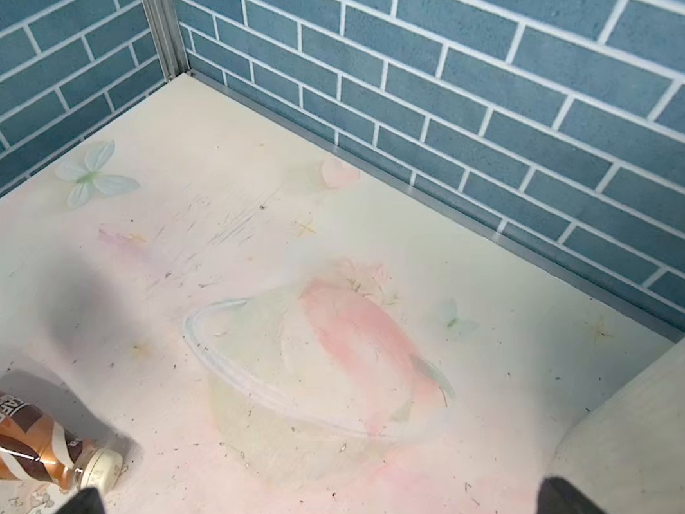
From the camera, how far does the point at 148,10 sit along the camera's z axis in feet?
2.04

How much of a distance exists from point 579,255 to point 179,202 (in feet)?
1.58

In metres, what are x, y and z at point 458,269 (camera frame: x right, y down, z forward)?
(0.132, 0.014, 0.512)

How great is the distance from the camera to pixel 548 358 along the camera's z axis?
46.3cm

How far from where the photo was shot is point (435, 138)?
0.52 m

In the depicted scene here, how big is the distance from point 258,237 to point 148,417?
0.22 metres

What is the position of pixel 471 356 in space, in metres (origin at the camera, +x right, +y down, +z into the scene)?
(0.130, 0.095, 0.457)

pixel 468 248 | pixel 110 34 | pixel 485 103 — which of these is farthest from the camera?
pixel 110 34

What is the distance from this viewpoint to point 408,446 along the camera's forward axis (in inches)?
15.89

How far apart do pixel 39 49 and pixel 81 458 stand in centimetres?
47.5

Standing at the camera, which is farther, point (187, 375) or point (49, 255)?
point (49, 255)

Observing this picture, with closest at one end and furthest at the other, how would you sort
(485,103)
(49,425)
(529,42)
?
1. (49,425)
2. (529,42)
3. (485,103)

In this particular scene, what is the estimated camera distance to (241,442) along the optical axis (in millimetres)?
390

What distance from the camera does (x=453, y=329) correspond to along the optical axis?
473 mm

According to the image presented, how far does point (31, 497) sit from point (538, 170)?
0.56 m

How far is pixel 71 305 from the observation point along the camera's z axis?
44.8 centimetres

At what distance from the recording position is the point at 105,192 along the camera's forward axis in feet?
1.76

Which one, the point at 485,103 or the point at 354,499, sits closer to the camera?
the point at 354,499

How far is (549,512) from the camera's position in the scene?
0.299ft

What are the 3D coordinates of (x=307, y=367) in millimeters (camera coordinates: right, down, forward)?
(-36, 103, 434)

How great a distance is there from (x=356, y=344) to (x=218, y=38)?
0.47 meters

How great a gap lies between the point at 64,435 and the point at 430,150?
0.47m

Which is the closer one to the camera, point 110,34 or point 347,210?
point 347,210
